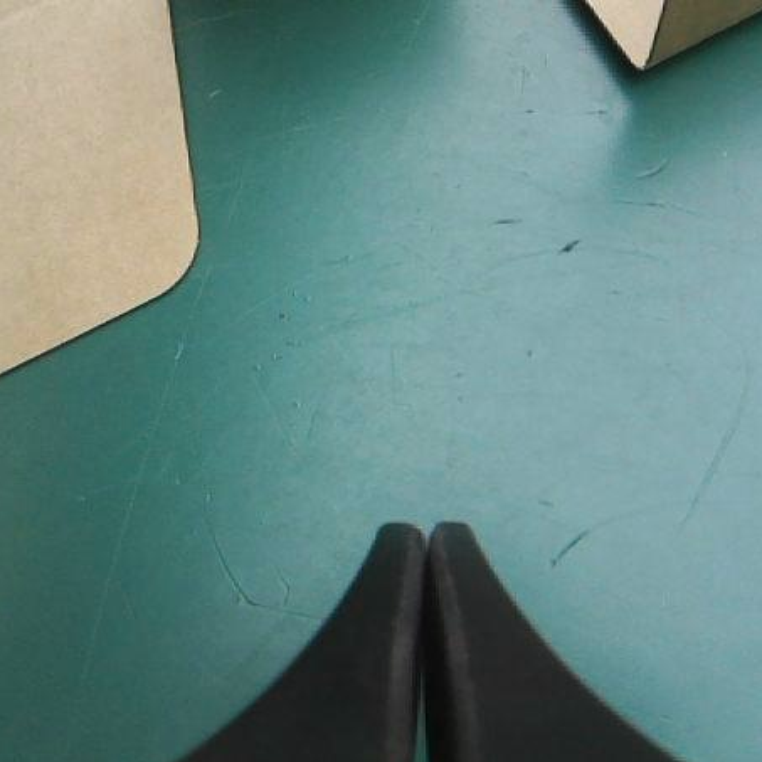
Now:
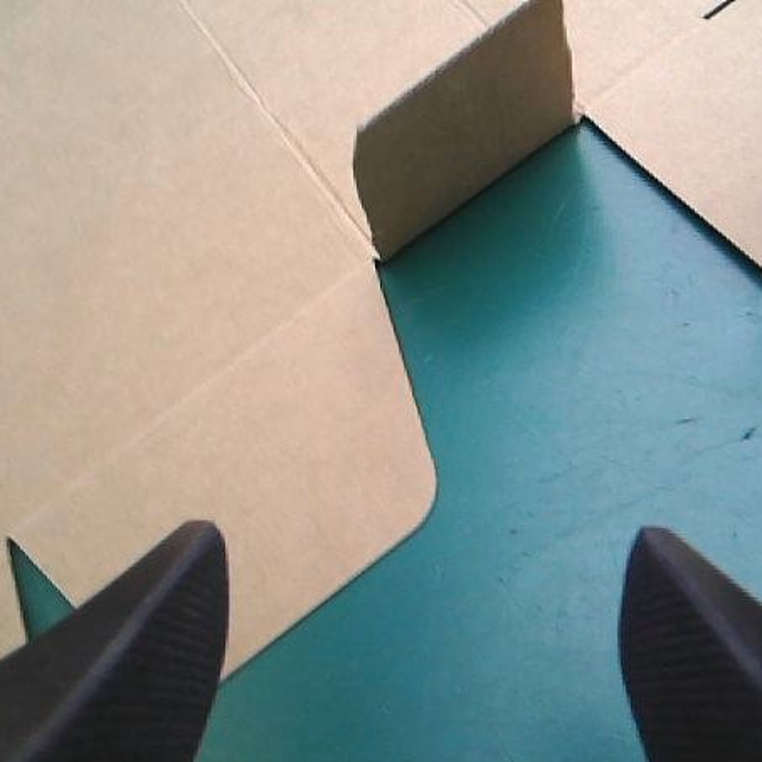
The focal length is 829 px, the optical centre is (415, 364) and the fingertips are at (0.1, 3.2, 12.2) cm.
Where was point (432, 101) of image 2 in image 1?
out of view
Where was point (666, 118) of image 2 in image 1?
out of view
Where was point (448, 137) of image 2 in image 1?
out of view
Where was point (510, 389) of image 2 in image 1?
[310, 151]
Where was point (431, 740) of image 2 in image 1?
[133, 536]
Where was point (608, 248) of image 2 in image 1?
[459, 4]
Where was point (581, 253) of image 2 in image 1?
[427, 2]
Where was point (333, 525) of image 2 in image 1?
[53, 275]
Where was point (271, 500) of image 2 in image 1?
out of view
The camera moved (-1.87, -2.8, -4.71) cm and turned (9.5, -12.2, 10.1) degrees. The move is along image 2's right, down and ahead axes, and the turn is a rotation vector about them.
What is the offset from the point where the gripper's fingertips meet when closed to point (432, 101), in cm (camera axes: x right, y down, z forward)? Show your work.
Same point in image 1: out of view, so can't triangulate
Estimated depth ≈ 25.8 cm
Right of the camera = (x − centre x) × depth ÷ focal length = (432 − 415) × 25.8 ÷ 829 = 0.5 cm
Down from the camera = (y − centre y) × depth ÷ focal length = (101 − 364) × 25.8 ÷ 829 = -8.2 cm
From the fingertips = (right, down, depth) − fingertips = (0.5, -8.2, 25.8) − (0.1, 3.2, 12.2) = (0.4, -11.4, 13.6) cm
Between the fingers? no
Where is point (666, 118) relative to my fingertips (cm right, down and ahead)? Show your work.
Same point in image 1: out of view, so can't triangulate
Estimated depth ≈ 31.3 cm
Right of the camera = (x − centre x) × depth ÷ focal length = (666 − 415) × 31.3 ÷ 829 = 9.5 cm
Down from the camera = (y − centre y) × depth ÷ focal length = (118 − 364) × 31.3 ÷ 829 = -9.3 cm
From the fingertips = (right, down, depth) − fingertips = (9.5, -9.3, 31.3) − (0.1, 3.2, 12.2) = (9.4, -12.5, 19.1) cm
Between the fingers? no
